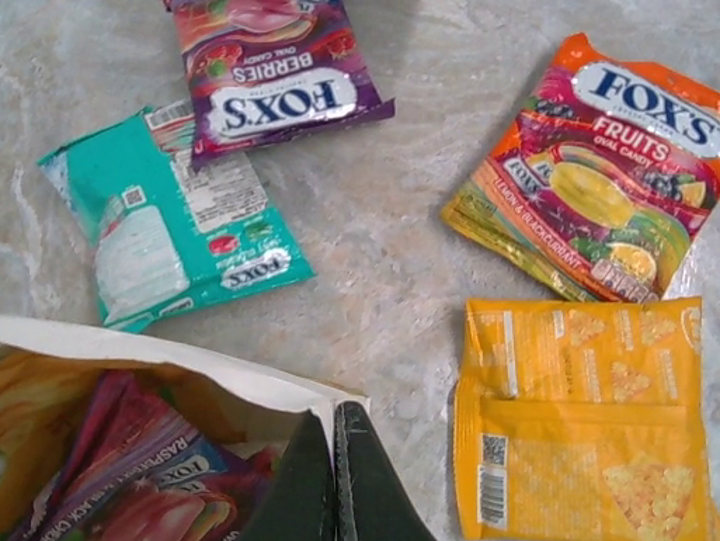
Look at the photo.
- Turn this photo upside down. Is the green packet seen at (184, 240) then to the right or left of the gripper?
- Right.
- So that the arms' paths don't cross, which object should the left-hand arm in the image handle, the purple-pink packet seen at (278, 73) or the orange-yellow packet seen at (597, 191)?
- The purple-pink packet.
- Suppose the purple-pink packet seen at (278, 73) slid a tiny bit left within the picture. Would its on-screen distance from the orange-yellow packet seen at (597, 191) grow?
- Yes.
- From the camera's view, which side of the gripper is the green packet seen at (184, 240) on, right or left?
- Left.
